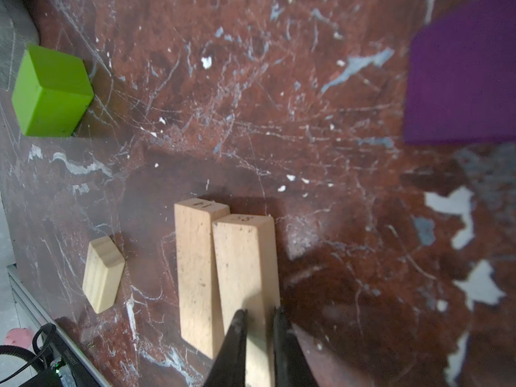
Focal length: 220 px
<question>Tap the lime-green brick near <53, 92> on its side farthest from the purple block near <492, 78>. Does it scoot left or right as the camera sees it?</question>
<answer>right</answer>
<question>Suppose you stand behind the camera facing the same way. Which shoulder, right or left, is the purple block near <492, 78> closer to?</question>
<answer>right</answer>
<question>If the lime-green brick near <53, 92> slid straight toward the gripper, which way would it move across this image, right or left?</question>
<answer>right</answer>
